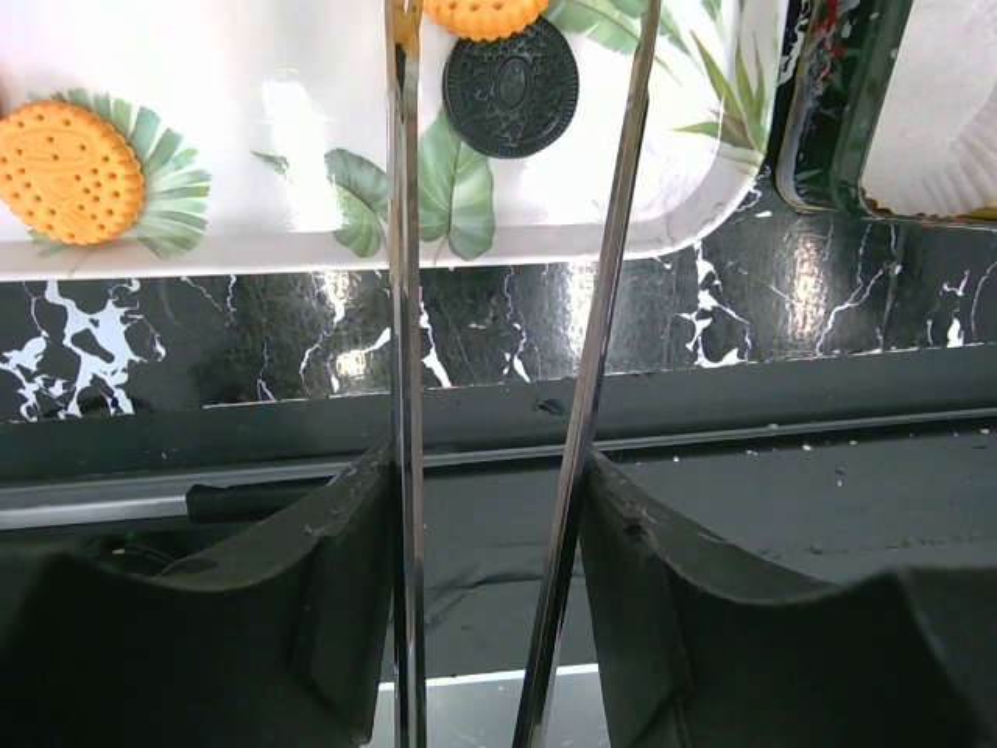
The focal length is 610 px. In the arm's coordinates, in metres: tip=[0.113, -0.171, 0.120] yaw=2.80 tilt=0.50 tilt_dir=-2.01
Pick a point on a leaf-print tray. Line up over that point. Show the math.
Leaf-print tray: at (246, 105)
Spot straight below the gripper: (480, 328)
Offset right in the image: about -0.083 m
Offset up in the image: about 0.084 m
Image right, in the arm's axes = (cos(yaw), sin(yaw)) = (cos(2.80), sin(2.80)) = (-0.942, 0.335)
Image up, in the arm's axes = (-sin(yaw), cos(yaw)) = (-0.335, -0.942)
Move = offset right * image right + offset up * image up = -0.083 * (-0.942, 0.335) + 0.084 * (-0.335, -0.942) = (0.050, -0.107) m
New position = tip + move = (0.113, -0.171) + (0.050, -0.107) = (0.163, -0.278) m
Distance to move = sqrt(0.050^2 + (-0.107)^2) = 0.118 m
Lined up before moving (within 0.02 m)? 0.118 >= 0.02, so no
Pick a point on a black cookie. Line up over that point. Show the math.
Black cookie: at (510, 89)
Spot straight below the gripper: (480, 328)
Offset right in the image: about 0.009 m
Offset up in the image: about 0.089 m
Image right, in the arm's axes = (cos(yaw), sin(yaw)) = (cos(2.80), sin(2.80)) = (-0.942, 0.335)
Image up, in the arm's axes = (-sin(yaw), cos(yaw)) = (-0.335, -0.942)
Move = offset right * image right + offset up * image up = 0.009 * (-0.942, 0.335) + 0.089 * (-0.335, -0.942) = (-0.038, -0.081) m
New position = tip + move = (0.113, -0.171) + (-0.038, -0.081) = (0.075, -0.252) m
Distance to move = sqrt((-0.038)^2 + (-0.081)^2) = 0.089 m
Lined up before moving (within 0.02 m)? 0.089 >= 0.02, so no
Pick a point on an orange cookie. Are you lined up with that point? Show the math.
Orange cookie: at (70, 172)
Spot straight below the gripper: (480, 328)
Offset right in the image: about -0.142 m
Offset up in the image: about 0.061 m
Image right, in the arm's axes = (cos(yaw), sin(yaw)) = (cos(2.80), sin(2.80)) = (-0.942, 0.335)
Image up, in the arm's axes = (-sin(yaw), cos(yaw)) = (-0.335, -0.942)
Move = offset right * image right + offset up * image up = -0.142 * (-0.942, 0.335) + 0.061 * (-0.335, -0.942) = (0.113, -0.105) m
New position = tip + move = (0.113, -0.171) + (0.113, -0.105) = (0.226, -0.276) m
Distance to move = sqrt(0.113^2 + (-0.105)^2) = 0.154 m
Lined up (within 0.02 m)? 0.154 >= 0.02, so no
